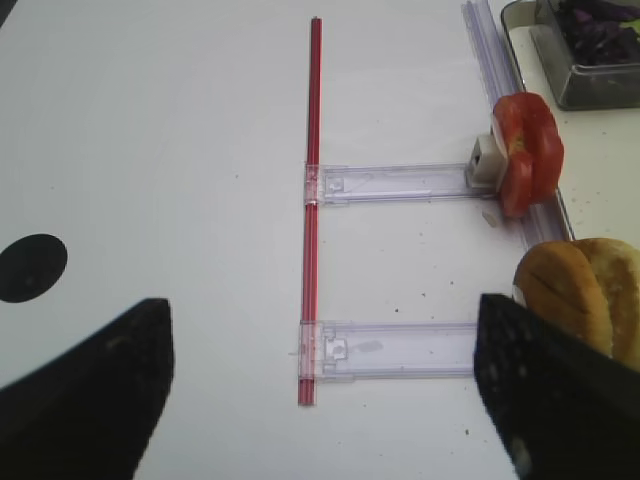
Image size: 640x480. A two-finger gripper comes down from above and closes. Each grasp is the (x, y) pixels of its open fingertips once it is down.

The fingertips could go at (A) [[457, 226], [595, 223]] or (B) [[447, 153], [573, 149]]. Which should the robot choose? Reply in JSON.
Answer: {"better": "B", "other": "misses"}

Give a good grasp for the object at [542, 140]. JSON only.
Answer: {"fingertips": [[453, 157], [567, 145]]}

